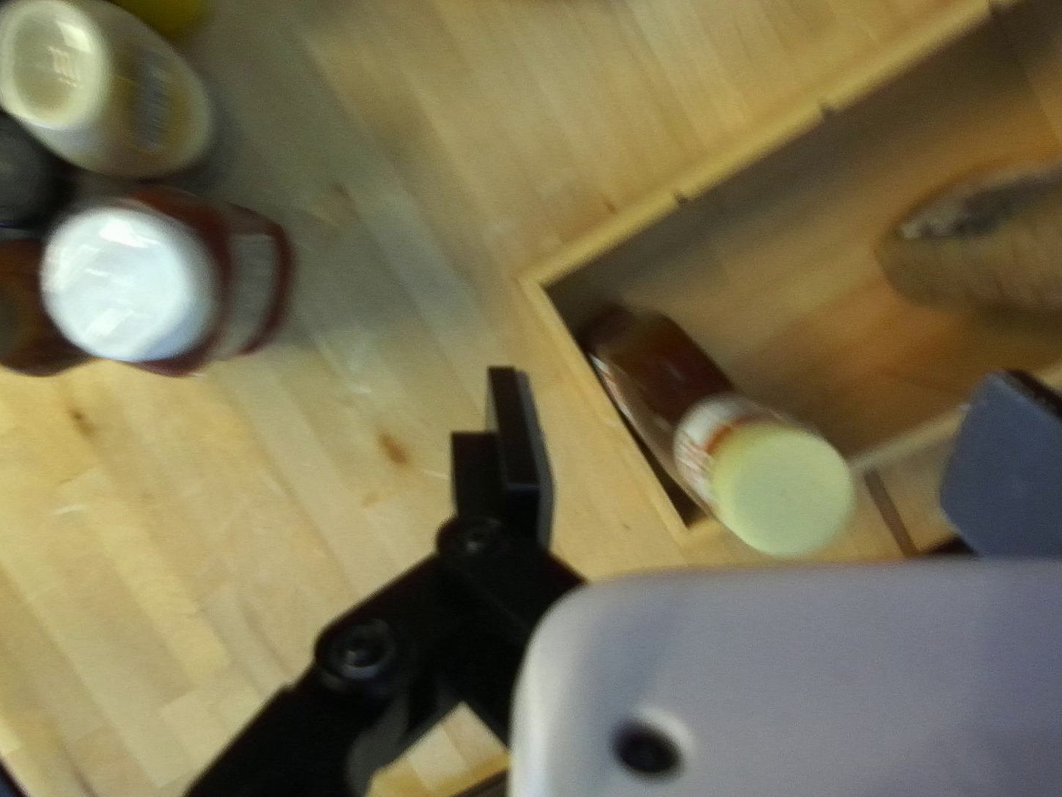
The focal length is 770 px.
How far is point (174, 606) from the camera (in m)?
0.446
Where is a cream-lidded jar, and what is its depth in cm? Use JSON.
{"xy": [94, 84], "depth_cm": 26.7}
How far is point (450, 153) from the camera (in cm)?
39.9
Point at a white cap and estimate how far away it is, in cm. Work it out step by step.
Location: (133, 288)
Edges: (43, 265), (219, 299)
Size in pixels = √((219 - 43)² + (299 - 265)²) = 179 px
Actual size ≈ 5.9 cm
Distance from the camera = focal length × actual size / size in pixels = 770 × 5.9 / 179 = 25.4 cm
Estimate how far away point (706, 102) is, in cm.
39.1
